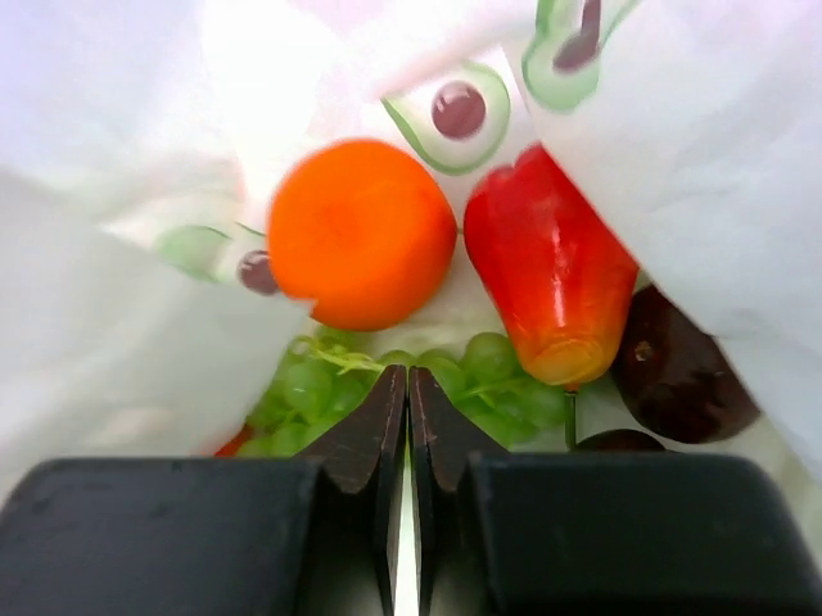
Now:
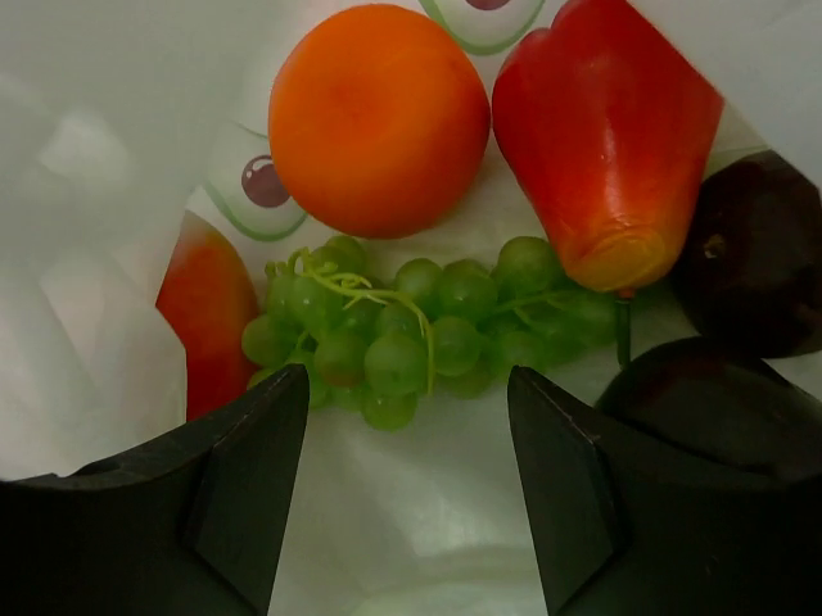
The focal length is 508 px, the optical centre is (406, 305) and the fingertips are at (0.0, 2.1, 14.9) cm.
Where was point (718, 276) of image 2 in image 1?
[648, 375]
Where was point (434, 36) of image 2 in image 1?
[408, 170]
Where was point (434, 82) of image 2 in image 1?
[407, 210]
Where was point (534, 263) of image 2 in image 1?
[496, 357]
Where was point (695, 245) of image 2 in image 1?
[628, 349]
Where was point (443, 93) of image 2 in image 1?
[415, 218]
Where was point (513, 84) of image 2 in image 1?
[480, 209]
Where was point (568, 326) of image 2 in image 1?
[525, 411]
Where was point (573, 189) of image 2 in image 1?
[528, 300]
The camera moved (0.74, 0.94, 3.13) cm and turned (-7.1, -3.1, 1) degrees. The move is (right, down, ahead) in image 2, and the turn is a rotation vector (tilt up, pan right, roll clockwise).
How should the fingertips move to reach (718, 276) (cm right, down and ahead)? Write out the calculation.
Same point in image 1: (648, 375)
Lens distortion: small
Without the rotation = (648, 375) rotated by (7.1, 3.1, -1) degrees = (681, 308)
Disparity in x = 681 - 718 = -37 px
Pixels from centre = 681 - 406 = 275 px
Depth = (focal length * move right - pixels from centre * move ahead) / disparity = (508 * 0.74 - 275 * 3.13) / (-37) = (375.92 - 860.75) / (-37) = -484.83 / (-37) = 13.1 cm
Right of the camera ≈ 8.2 cm
Down from the camera ≈ -0.8 cm
Offset = (right, down, depth) - fingertips = (8.2, -0.8, 13.1) - (0.0, 2.1, 14.9) = (8.2, -2.9, -1.8) cm
Is that point where the fingertips would close? no
